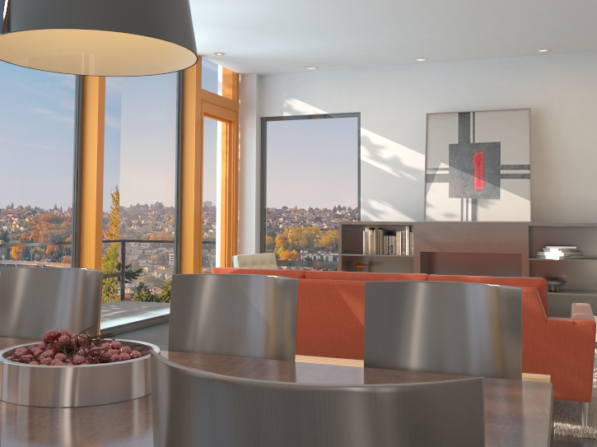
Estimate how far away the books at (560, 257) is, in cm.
800.0
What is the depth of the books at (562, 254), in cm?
800.2
